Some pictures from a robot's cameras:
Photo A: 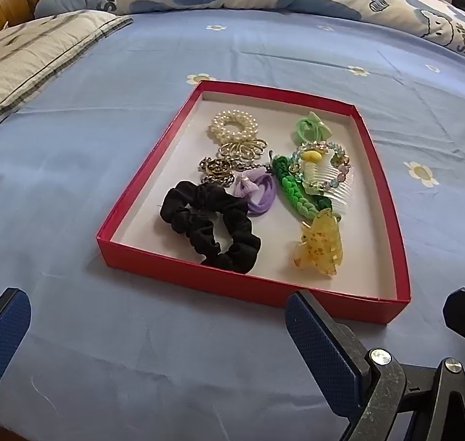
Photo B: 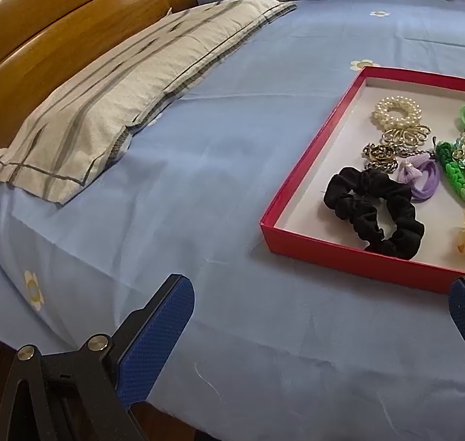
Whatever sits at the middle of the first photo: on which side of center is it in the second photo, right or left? Right.
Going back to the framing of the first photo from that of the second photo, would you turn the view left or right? Right.
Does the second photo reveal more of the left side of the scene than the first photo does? Yes.
